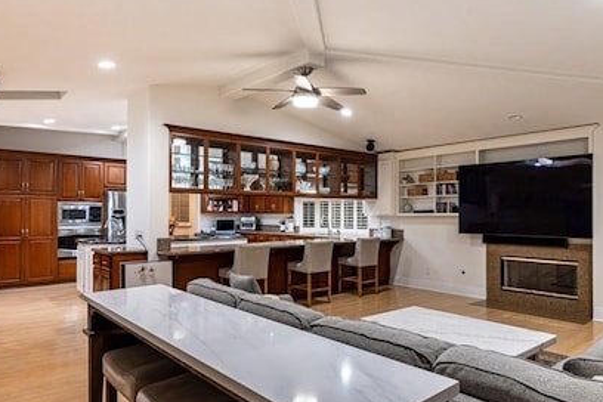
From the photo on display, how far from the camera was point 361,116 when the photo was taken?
20.5 feet

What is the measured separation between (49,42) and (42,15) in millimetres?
510

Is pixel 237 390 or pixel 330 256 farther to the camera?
pixel 330 256

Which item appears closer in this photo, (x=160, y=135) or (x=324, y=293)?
(x=160, y=135)

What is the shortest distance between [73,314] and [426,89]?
5081mm

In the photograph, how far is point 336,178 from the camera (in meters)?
7.22

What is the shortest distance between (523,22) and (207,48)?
8.68 ft

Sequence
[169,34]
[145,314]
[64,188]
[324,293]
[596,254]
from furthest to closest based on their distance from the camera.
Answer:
[64,188], [324,293], [596,254], [169,34], [145,314]

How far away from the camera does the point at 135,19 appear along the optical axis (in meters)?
3.39

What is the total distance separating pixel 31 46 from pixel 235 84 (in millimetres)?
2137

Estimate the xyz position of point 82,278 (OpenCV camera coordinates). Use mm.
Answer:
(-3201, 1152, 6721)

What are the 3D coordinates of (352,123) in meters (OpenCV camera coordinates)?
(0.79, -1.17, 6.64)

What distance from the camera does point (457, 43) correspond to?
140 inches

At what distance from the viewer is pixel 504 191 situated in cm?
584

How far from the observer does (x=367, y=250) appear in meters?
6.54

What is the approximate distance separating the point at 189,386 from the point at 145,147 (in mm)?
4147

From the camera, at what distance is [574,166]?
5.21 meters

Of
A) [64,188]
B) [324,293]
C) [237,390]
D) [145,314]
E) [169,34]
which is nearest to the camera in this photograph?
[237,390]

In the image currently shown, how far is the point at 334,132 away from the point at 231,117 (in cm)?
188

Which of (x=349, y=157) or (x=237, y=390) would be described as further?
(x=349, y=157)

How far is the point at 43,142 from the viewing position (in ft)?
25.8

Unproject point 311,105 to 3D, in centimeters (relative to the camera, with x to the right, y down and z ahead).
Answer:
(11, -92, 430)

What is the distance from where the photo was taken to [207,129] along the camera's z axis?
5764mm
